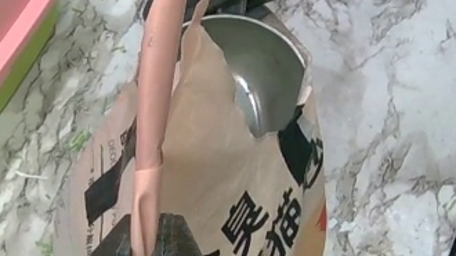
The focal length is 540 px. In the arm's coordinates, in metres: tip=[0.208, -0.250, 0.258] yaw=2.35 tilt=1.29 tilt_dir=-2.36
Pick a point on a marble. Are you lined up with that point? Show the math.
Marble: pixel (412, 31)
Where the gripper would land if lowered vertically: (150, 226)
Error right in the picture ≈ 0.207 m
Error up in the picture ≈ 0.241 m
Picture right, in the arm's axes = (cos(yaw), sin(yaw)) = (cos(2.35), sin(2.35)) = (-0.703, 0.711)
Picture up, in the arm's axes = (-sin(yaw), cos(yaw)) = (-0.711, -0.703)
Move = error right * picture right + error up * picture up = 0.207 * (-0.703, 0.711) + 0.241 * (-0.711, -0.703) = (-0.317, -0.022) m
New position = tip + move = (0.208, -0.250) + (-0.317, -0.022) = (-0.109, -0.272) m
Distance to move = sqrt((-0.317)^2 + (-0.022)^2) = 0.318 m
Lined up (within 0.02 m)? 0.318 >= 0.02, so no
